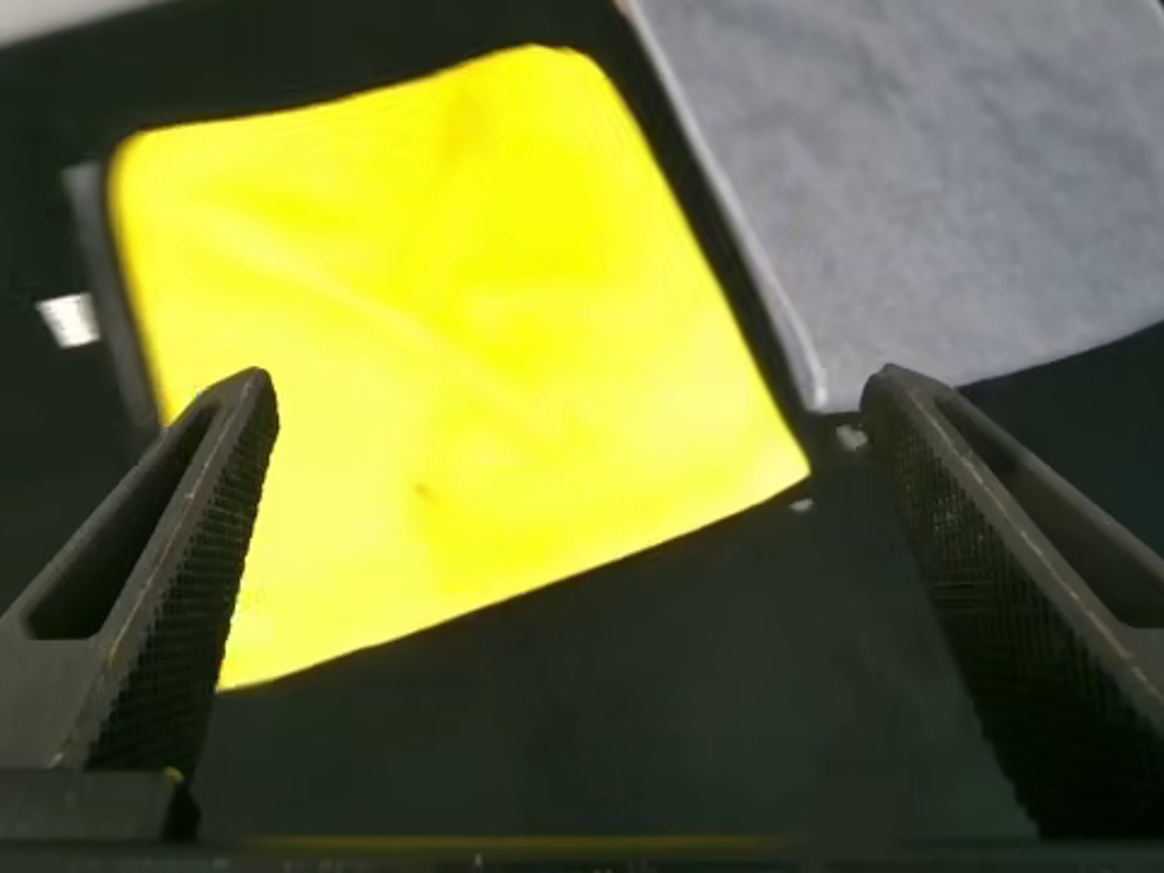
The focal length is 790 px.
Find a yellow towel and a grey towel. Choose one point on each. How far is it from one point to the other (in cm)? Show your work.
Yellow towel: at (435, 316), depth ≈ 38.1 cm
Grey towel: at (966, 170), depth ≈ 43.0 cm
Offset in the image plane ≈ 30.3 cm
Depth offset = 43.0 - 38.1 = 4.9 cm
Straight-line distance = √(offset in the image plane² + depth offset²) = √(30.3² + 4.9²) = 30.7 cm
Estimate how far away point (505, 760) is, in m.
0.341
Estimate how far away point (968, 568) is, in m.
0.093
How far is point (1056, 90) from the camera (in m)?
0.451
